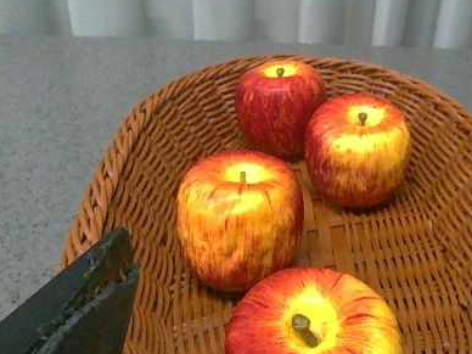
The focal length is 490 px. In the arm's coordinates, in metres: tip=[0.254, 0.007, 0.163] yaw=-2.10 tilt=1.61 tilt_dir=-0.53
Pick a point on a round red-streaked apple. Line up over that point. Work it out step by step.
Round red-streaked apple: pixel (314, 341)
Spot straight below the gripper: below the picture
Gap right in the picture ≈ 0.005 m
Gap up in the picture ≈ 0.037 m
Picture right, in the arm's axes = (cos(yaw), sin(yaw)) = (cos(-2.10), sin(-2.10)) = (-0.505, -0.863)
Picture up, in the arm's axes = (-sin(yaw), cos(yaw)) = (0.863, -0.505)
Move = gap right · picture right + gap up · picture up = 0.005 · (-0.505, -0.863) + 0.037 · (0.863, -0.505) = (0.029, -0.023) m
New position = tip + move = (0.254, 0.007) + (0.029, -0.023) = (0.283, -0.016) m
Distance to move = √(0.029² + (-0.023)²) = 0.037 m
Already lined up (within 0.02 m)? 0.037 ≥ 0.02, so no
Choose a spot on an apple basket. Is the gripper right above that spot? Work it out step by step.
Apple basket: pixel (447, 251)
Spot straight below the gripper: below the picture
Gap right in the picture ≈ 0.097 m
Gap up in the picture ≈ 0.147 m
Picture right, in the arm's axes = (cos(yaw), sin(yaw)) = (cos(-2.10), sin(-2.10)) = (-0.505, -0.863)
Picture up, in the arm's axes = (-sin(yaw), cos(yaw)) = (0.863, -0.505)
Move = gap right · picture right + gap up · picture up = 0.097 · (-0.505, -0.863) + 0.147 · (0.863, -0.505) = (0.078, -0.158) m
New position = tip + move = (0.254, 0.007) + (0.078, -0.158) = (0.332, -0.151) m
Distance to move = √(0.078² + (-0.158)²) = 0.176 m
Lined up (within 0.02 m)? 0.176 ≥ 0.02, so no
